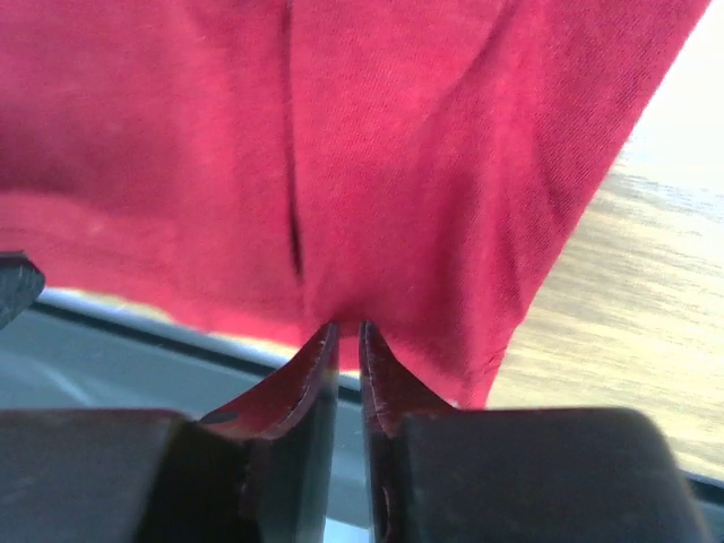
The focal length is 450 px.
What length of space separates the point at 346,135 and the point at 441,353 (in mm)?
78

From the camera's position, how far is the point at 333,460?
0.233 m

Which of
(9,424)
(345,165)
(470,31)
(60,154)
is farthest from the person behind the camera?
(60,154)

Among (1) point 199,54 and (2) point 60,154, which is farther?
(2) point 60,154

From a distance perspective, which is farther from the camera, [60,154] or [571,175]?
[60,154]

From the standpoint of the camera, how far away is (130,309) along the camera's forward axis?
188mm

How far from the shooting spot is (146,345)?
0.206m

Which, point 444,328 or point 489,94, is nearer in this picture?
point 489,94

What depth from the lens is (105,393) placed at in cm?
23.6

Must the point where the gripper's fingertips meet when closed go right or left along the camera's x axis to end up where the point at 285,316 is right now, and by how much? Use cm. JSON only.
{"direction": "left", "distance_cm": 2.1}

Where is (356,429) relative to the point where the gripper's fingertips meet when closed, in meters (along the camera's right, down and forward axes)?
(0.002, 0.055, 0.064)

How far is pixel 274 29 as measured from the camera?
100 mm

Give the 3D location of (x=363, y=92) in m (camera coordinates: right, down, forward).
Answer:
(0.000, -0.042, 0.102)

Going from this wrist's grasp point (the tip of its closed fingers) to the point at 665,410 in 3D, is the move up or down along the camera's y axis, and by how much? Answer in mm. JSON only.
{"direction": "down", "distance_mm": 32}

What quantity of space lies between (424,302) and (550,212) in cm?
4.5

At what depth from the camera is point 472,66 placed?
0.097 meters

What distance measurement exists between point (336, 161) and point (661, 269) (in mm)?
99

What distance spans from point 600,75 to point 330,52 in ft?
0.192

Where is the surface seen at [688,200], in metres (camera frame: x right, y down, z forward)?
(0.085, -0.019, 0.116)

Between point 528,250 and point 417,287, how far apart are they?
0.034 m

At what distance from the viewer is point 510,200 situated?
0.379 ft

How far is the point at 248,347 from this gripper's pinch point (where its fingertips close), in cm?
6.4

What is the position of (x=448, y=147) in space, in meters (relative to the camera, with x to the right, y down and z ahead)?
(0.021, -0.031, 0.110)

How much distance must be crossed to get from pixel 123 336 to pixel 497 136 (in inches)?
7.27

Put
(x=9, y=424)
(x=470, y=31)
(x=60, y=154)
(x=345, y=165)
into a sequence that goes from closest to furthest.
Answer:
(x=9, y=424) → (x=470, y=31) → (x=345, y=165) → (x=60, y=154)

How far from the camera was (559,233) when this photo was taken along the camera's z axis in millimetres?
122

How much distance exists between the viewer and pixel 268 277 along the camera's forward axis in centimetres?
14.1
